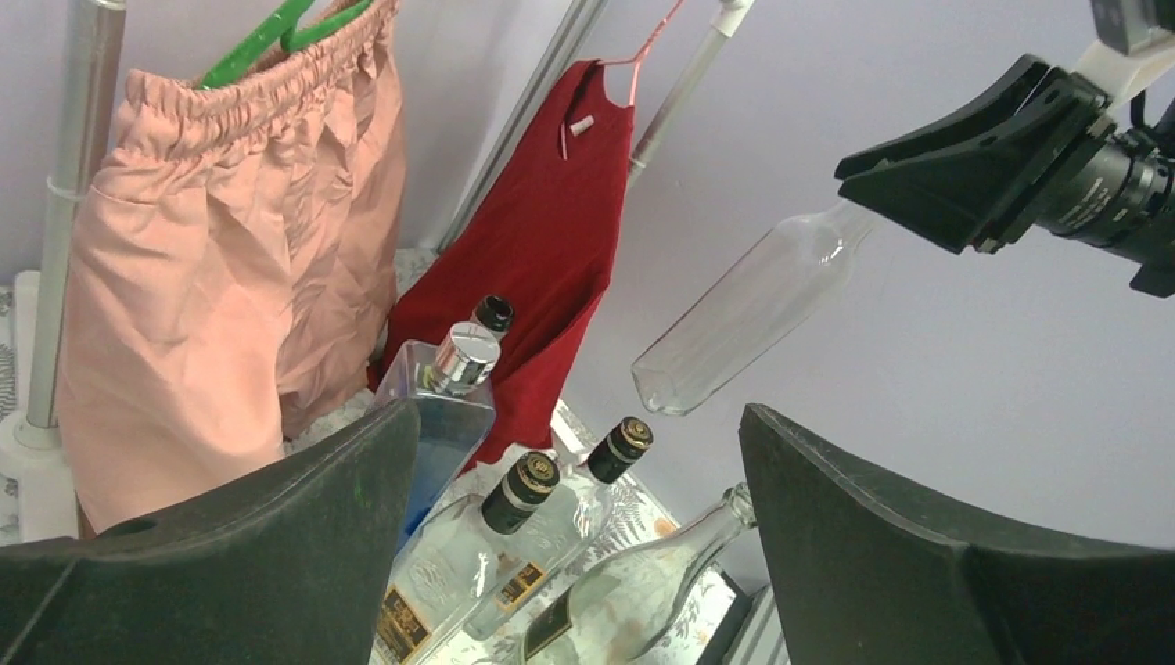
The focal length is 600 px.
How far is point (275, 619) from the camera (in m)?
0.082
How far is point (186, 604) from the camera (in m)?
0.064
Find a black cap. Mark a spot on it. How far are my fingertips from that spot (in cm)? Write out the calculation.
Where the fingertips would meet: at (581, 414), depth ~ 14.9 cm
Black cap: at (618, 450), depth ~ 44.4 cm
Ahead = object depth - fingertip depth = 44.4 - 14.9 = 29.5 cm
Right of the fingertips ~ 2.3 cm
Down from the fingertips ~ 6.4 cm
Straight-line distance = sqrt(ahead**2 + right**2 + down**2) = sqrt(29.5**2 + 2.3**2 + 6.4**2) = 30.3 cm
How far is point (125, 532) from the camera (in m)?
0.070
